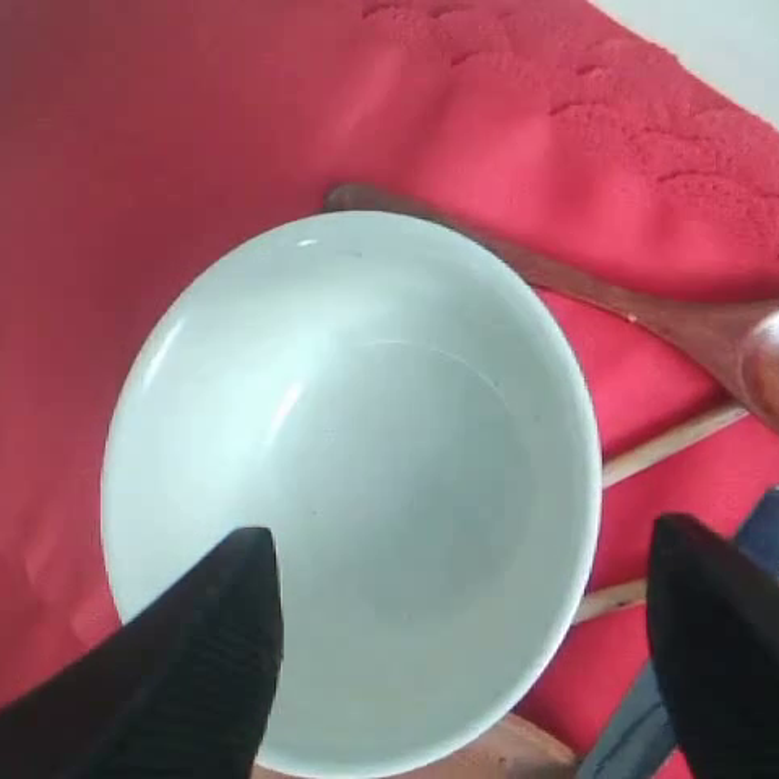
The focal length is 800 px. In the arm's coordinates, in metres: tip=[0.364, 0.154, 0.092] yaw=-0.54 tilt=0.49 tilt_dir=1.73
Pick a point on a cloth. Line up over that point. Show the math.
Cloth: pixel (119, 142)
Going straight down, the gripper lands at: (544, 509)
Gap right in the image ≈ -0.157 m
Gap up in the image ≈ 0.106 m
Image right, in the arm's axes = (cos(yaw), sin(yaw)) = (cos(-0.54), sin(-0.54)) = (0.858, -0.514)
Image up, in the arm's axes = (-sin(yaw), cos(yaw)) = (0.514, 0.858)
Move = gap right × image right + gap up × image up = -0.157 × (0.858, -0.514) + 0.106 × (0.514, 0.858) = (-0.080, 0.172) m
New position = tip + move = (0.364, 0.154) + (-0.080, 0.172) = (0.284, 0.326) m
Length of the move = √((-0.080)² + 0.172²) = 0.190 m
Lined up already (within 0.02 m)? 0.190 ≥ 0.02, so no
